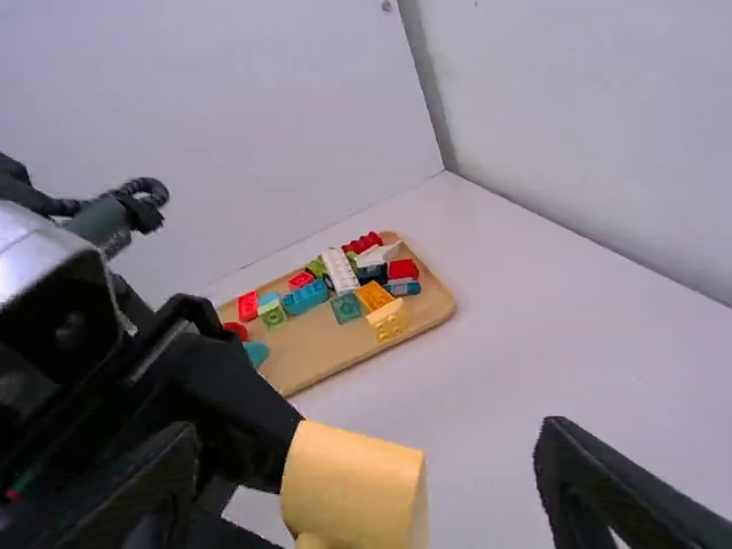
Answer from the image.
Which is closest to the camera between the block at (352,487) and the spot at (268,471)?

The block at (352,487).

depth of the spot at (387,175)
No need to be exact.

86 cm.

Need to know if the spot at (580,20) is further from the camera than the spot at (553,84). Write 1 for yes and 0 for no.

0

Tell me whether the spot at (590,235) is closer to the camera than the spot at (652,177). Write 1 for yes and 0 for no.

0

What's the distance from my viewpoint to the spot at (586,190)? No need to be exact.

56 cm.

